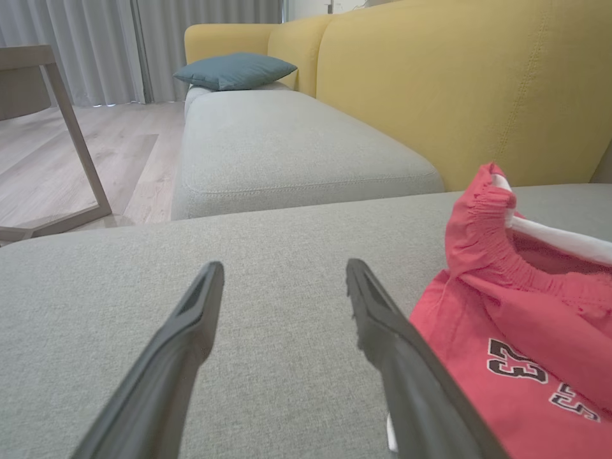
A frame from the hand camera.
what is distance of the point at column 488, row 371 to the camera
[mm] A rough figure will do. 187
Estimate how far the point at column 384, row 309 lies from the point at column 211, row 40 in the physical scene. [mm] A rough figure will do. 2891
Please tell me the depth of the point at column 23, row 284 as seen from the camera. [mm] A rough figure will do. 270
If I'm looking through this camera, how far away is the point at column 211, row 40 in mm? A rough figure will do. 2428
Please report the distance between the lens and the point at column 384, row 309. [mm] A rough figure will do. 84
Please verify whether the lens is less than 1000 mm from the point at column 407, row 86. yes
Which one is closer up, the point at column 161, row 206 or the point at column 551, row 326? point at column 551, row 326
